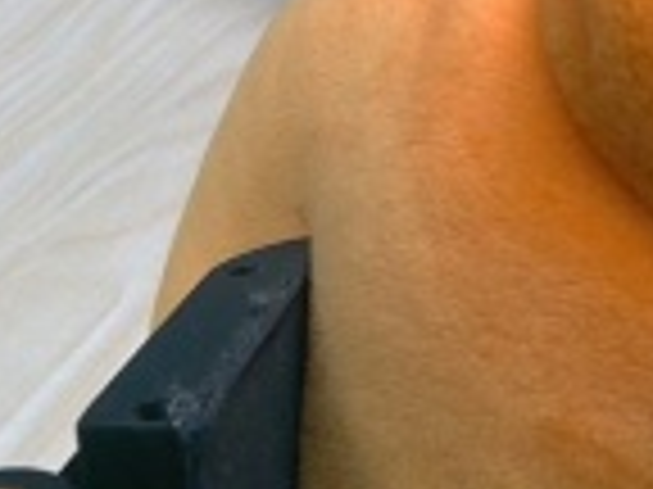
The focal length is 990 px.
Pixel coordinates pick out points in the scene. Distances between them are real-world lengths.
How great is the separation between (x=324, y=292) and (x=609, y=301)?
0.085 feet

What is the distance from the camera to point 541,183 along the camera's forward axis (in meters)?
0.075

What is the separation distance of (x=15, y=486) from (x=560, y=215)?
0.139 ft

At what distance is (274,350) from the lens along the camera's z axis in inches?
3.21

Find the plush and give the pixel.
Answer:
[609,332]

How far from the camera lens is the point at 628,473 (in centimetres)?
7.0

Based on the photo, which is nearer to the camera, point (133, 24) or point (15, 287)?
point (15, 287)

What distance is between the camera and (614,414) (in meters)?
0.071

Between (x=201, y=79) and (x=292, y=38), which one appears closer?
(x=292, y=38)

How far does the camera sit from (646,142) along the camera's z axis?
6.9 cm

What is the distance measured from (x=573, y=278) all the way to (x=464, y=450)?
0.016 m

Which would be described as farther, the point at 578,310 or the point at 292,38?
the point at 292,38

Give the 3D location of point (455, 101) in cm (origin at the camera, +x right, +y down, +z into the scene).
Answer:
(1.1, -1.2, 8.0)

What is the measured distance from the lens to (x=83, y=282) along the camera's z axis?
23.5 cm

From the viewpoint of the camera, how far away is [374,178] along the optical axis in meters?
0.084

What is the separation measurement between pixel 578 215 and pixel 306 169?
0.029m

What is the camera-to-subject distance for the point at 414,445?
7.9cm

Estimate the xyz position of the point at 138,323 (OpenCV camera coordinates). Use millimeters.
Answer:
(-38, 17, 224)
